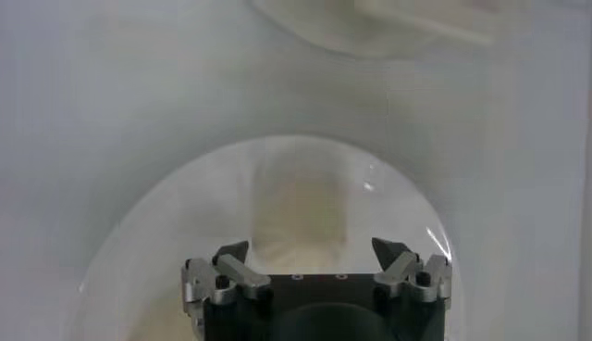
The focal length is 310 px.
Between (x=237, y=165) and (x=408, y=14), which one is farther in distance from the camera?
(x=408, y=14)

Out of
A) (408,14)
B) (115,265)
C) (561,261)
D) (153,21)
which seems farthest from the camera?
(561,261)

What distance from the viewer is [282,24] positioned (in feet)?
0.847

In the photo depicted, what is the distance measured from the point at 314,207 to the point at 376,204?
0.055 meters

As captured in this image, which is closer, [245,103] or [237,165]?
[237,165]

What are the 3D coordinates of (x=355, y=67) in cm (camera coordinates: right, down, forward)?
(5.2, -9.8, 27.5)

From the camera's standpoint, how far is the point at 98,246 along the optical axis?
8.70 inches

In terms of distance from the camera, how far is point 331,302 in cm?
13.9

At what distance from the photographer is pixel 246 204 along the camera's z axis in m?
0.237

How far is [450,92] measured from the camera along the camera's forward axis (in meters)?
0.301

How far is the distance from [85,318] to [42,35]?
0.198 meters

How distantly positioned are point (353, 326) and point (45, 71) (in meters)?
0.260

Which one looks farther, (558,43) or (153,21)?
(558,43)

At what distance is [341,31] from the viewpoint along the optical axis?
0.272 m

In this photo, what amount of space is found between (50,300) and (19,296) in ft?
0.059

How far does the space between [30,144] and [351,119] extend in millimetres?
246

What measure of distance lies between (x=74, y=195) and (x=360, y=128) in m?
0.232

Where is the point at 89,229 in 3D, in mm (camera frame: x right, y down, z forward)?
(-152, 39, 220)

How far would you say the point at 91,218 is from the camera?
22.0cm

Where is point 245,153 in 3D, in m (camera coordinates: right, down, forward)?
(-0.039, -0.017, 0.226)

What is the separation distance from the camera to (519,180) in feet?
1.054

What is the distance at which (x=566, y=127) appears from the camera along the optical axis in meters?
0.339

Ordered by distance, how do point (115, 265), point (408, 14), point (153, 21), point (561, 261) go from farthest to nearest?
1. point (561, 261)
2. point (408, 14)
3. point (153, 21)
4. point (115, 265)
